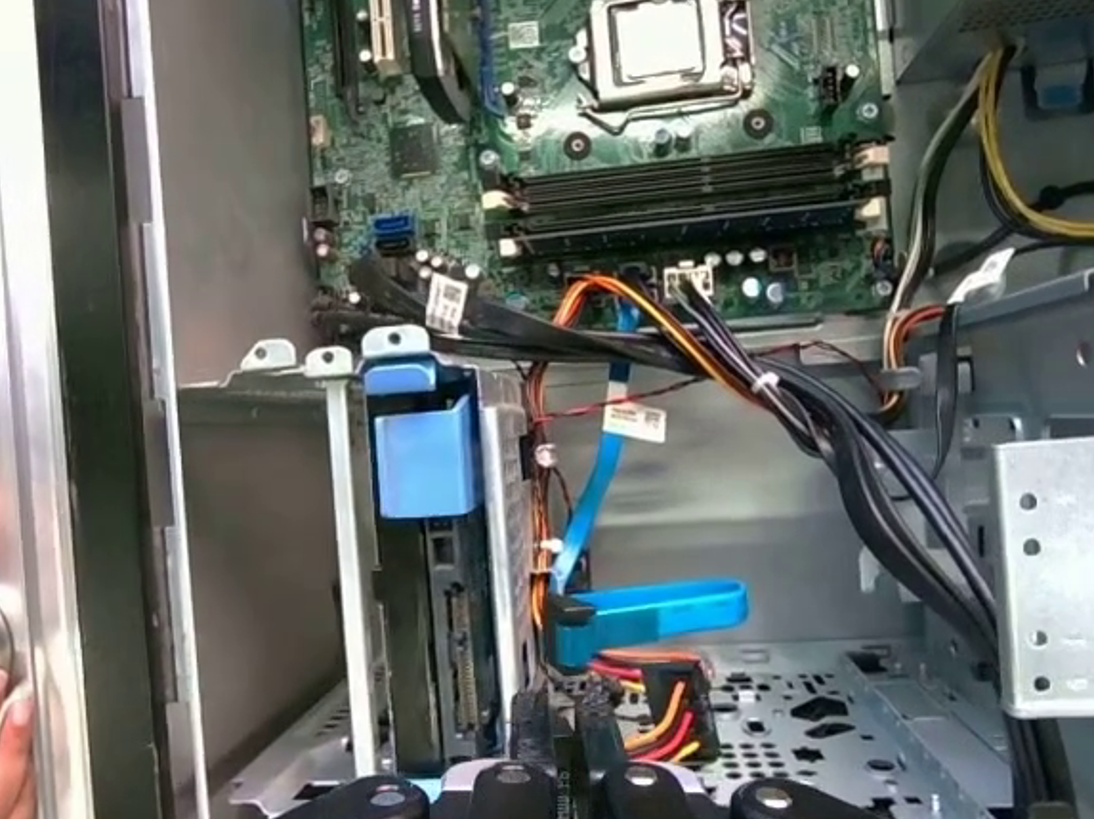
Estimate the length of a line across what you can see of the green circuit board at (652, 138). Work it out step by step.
Physical span ≈ 24.2 cm
Edge pixels: (310, 138), (884, 138)
Span in the image = 884 - 310 = 574 px
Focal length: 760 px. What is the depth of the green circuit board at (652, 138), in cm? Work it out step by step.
Depth = focal length × physical span / span in the image = 760 × 24.2 / 574 = 32.0 cm
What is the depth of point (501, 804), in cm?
10.5
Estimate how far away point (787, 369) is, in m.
0.263
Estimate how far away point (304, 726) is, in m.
0.253
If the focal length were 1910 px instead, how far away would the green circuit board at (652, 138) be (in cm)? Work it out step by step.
Depth = focal length × physical span / span in the image = 1910 × 24.2 / 574 = 80.5 cm
